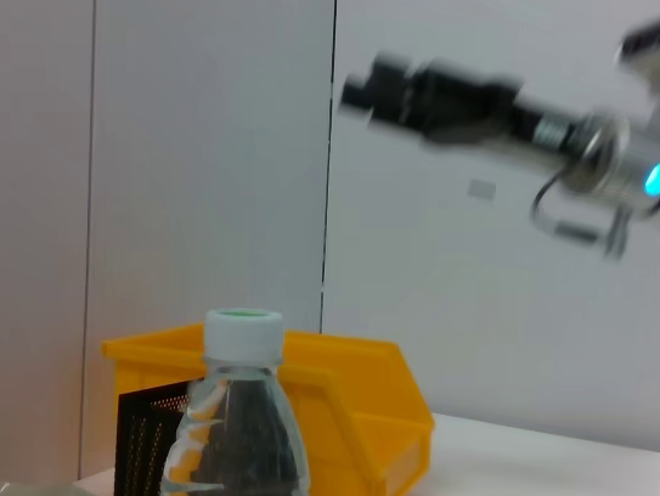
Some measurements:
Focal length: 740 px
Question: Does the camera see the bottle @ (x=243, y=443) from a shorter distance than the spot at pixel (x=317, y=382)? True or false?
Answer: true

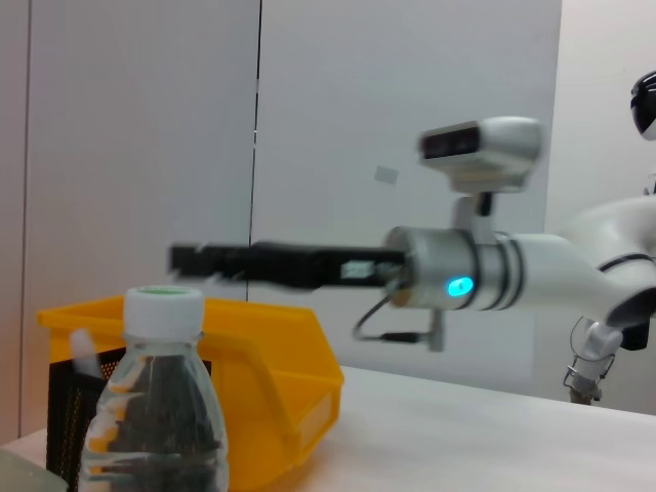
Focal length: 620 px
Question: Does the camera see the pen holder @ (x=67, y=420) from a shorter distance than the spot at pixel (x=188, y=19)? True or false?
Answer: true

